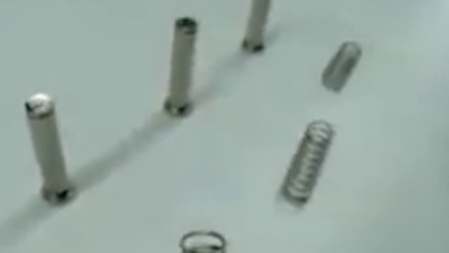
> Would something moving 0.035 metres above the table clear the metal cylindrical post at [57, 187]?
no
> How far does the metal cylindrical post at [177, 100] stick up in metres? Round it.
0.06
